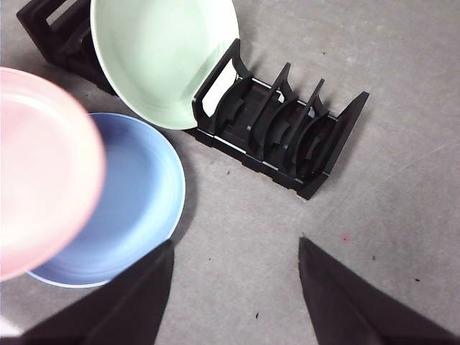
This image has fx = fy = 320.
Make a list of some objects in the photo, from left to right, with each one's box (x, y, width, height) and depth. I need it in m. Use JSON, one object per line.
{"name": "pink plate", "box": [0, 68, 105, 212], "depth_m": 0.328}
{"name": "black dish rack", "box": [17, 0, 352, 199], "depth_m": 0.390}
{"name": "blue plate", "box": [29, 113, 156, 175], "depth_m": 0.373}
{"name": "green plate", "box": [91, 0, 148, 129], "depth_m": 0.373}

